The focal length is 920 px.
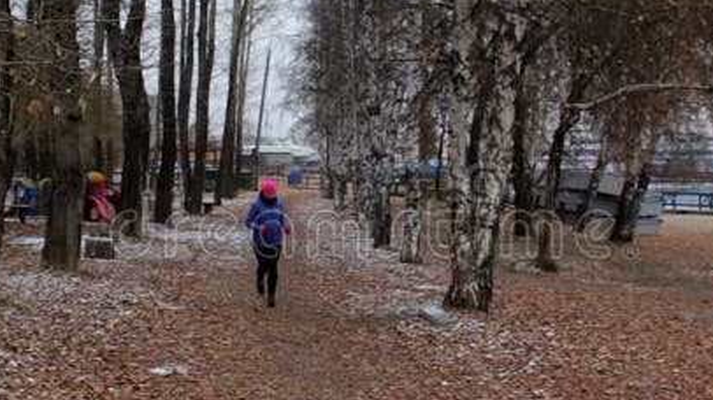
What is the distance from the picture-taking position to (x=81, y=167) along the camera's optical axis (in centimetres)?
1318

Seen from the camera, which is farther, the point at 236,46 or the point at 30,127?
the point at 236,46

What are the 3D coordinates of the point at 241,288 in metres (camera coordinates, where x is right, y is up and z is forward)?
(-1.74, -1.35, 13.93)

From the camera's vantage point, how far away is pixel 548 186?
22.9m

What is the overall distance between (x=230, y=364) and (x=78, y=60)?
320cm

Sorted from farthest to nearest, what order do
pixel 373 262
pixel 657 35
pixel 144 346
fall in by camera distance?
pixel 373 262 > pixel 657 35 > pixel 144 346

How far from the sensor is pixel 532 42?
1237 centimetres

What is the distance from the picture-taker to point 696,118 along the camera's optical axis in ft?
60.7

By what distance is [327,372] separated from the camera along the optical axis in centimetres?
866

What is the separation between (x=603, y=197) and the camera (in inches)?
1314

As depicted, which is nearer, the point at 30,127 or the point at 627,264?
the point at 30,127

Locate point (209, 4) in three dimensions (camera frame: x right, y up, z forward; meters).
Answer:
(-4.41, 5.90, 27.77)

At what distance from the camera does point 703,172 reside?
27483 mm

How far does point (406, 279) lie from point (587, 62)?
6081mm

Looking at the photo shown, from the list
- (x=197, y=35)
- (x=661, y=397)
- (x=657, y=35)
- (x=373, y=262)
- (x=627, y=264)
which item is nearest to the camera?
(x=661, y=397)

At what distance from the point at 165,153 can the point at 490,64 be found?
41.3ft

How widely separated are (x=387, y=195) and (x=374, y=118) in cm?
207

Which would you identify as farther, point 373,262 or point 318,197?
point 318,197

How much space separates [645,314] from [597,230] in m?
15.8

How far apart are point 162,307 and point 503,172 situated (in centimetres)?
457

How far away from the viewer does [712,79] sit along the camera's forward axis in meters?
13.7

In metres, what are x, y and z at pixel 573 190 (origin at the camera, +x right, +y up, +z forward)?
(8.31, 0.37, 34.94)

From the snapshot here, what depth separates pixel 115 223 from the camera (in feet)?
63.5
